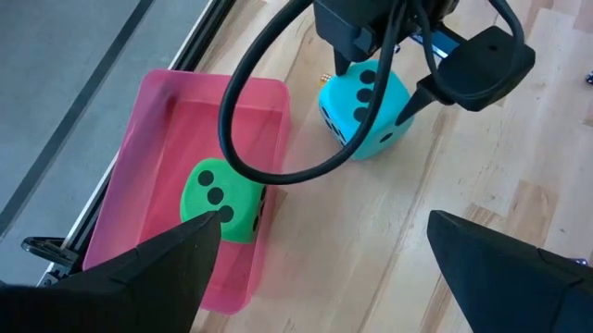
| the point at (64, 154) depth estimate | 57.7 in |
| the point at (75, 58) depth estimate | 63.3 in |
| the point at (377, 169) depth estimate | 14.6 in |
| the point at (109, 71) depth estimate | 61.2 in |
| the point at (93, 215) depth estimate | 15.4 in |
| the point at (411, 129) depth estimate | 14.8 in |
